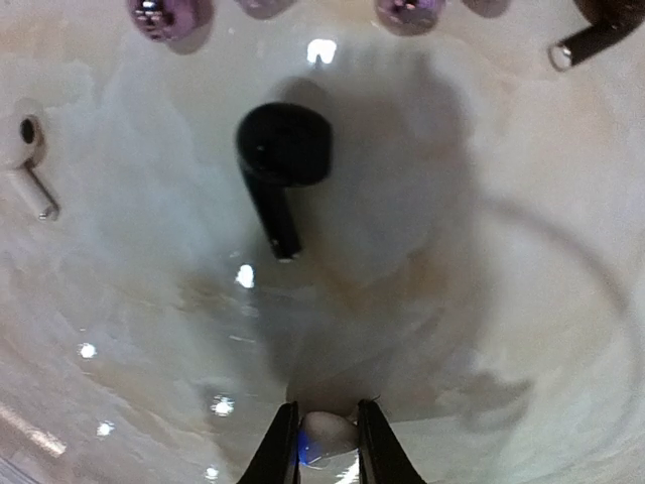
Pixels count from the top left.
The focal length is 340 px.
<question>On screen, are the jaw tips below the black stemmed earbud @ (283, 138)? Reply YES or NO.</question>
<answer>YES.</answer>
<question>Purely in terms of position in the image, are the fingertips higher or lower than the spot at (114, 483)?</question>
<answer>Higher.</answer>
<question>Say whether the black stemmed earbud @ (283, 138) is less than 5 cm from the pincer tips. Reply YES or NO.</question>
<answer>NO.</answer>
